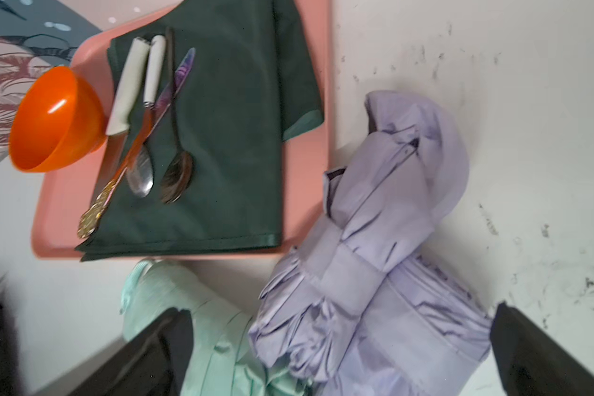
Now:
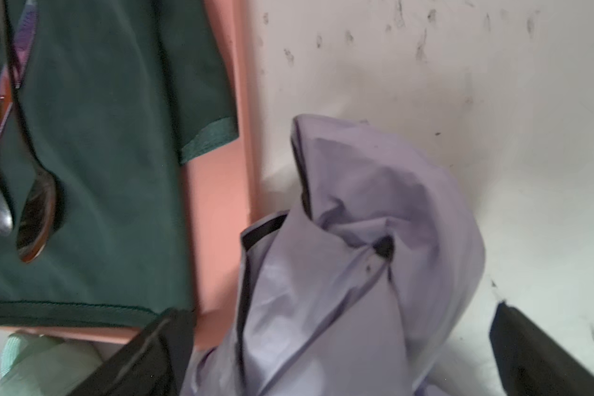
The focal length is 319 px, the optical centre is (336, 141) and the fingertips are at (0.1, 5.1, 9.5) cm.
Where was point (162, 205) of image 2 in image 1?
[267, 166]
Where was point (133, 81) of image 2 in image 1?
[257, 92]
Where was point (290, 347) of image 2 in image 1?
[363, 196]
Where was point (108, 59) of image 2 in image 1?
[242, 80]
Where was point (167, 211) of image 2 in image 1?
[270, 170]
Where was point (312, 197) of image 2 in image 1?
[378, 124]
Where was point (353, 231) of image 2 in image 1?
[399, 135]
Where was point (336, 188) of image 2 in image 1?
[392, 119]
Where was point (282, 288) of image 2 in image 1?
[361, 168]
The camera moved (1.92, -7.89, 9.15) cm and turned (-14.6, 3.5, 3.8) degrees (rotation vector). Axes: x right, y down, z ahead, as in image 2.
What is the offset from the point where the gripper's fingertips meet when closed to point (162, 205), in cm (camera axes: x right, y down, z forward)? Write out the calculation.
In image 1: (267, 166)
Lens distortion: small
With the camera's turn undone = (267, 166) rotated by (14.6, -3.5, -3.8) degrees = (244, 89)
Disparity in y = 89 − 205 = -116 px
Pixels from centre = 89 − 141 = -52 px
Depth = (focal length × move down − pixels from centre × move ahead) ÷ disparity = (319 × (-7.89) − (-52) × 9.15) ÷ (-116) = (-2516.91 − (-475.8)) ÷ (-116) = -2041.11 ÷ (-116) = 17.6 cm
Right of the camera ≈ -9.7 cm
Down from the camera ≈ 3.3 cm
Offset = (right, down, depth) − fingertips = (-9.7, 3.3, 17.6) − (0.1, 5.1, 9.5) = (-9.8, -1.8, 8.1) cm
Would the fingertips close on that exact spot? no
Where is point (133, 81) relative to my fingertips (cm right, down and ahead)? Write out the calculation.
In image 1: (257, 92)
Lens distortion: small
With the camera's turn undone = (257, 92) rotated by (14.6, -3.5, -3.8) degrees = (223, 8)
Disparity in x = 223 − 133 = 90 px
Pixels from centre = 223 − 336 = -113 px
Depth = (focal length × move right − pixels from centre × move ahead) ÷ disparity = (319 × 1.92 − (-113) × 9.15) ÷ 90 = (612.48 − (-1033.95)) ÷ 90 = 1646.43 ÷ 90 = 18.3 cm
Right of the camera ≈ -11.8 cm
Down from the camera ≈ -3.2 cm
Offset = (right, down, depth) − fingertips = (-11.8, -3.2, 18.3) − (0.1, 5.1, 9.5) = (-11.9, -8.3, 8.8) cm
Would the fingertips close on that exact spot? no
